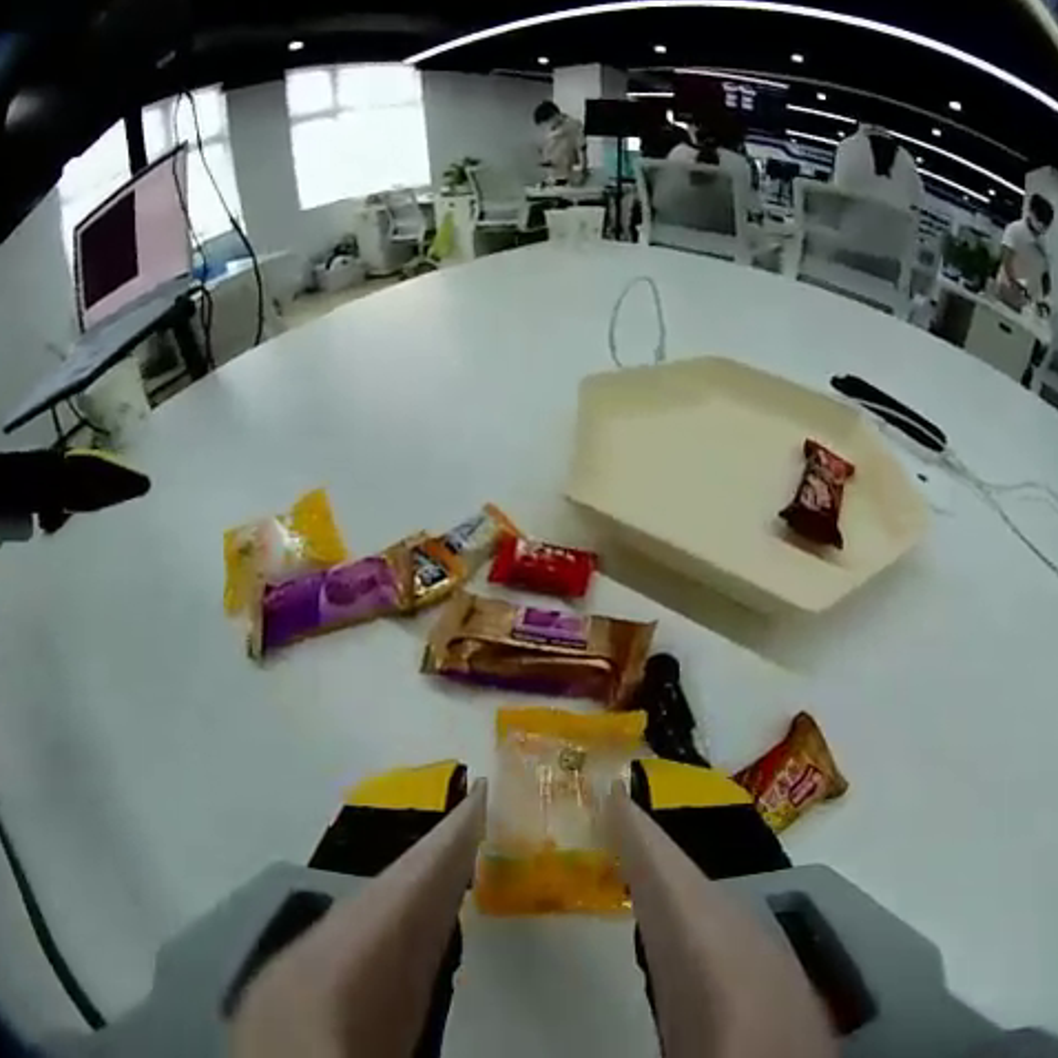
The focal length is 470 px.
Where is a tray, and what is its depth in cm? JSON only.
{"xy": [687, 450], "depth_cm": 26.6}
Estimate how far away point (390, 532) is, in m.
0.23
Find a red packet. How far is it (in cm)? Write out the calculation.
Position in the image: (538, 567)
Edges: (495, 557), (590, 578)
Size in pixels = sqrt((590 - 495)**2 + (578 - 557)**2) = 97 px
Actual size ~ 4.2 cm
Distance from the camera = focal length * actual size / size in pixels = 470 * 4.2 / 97 = 20.4 cm
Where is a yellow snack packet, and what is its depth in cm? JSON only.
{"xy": [545, 859], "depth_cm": 11.7}
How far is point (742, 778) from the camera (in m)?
0.14
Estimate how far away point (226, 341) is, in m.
1.74
